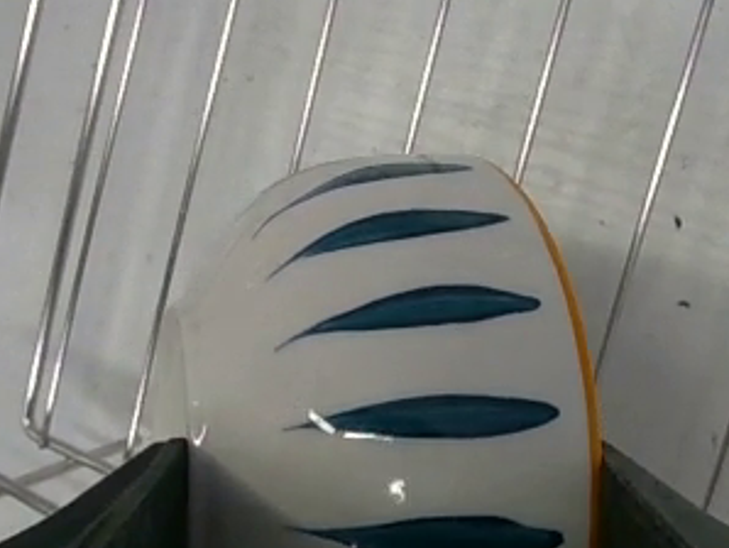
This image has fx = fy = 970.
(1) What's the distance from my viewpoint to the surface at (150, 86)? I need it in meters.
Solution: 0.305 m.
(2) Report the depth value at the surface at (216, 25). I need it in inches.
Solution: 11.6 in.
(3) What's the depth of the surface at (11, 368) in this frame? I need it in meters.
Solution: 0.326 m.
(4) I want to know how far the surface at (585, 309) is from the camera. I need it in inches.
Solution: 9.4 in.
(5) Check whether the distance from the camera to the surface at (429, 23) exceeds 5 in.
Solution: Yes.
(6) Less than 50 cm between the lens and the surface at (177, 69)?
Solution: Yes.
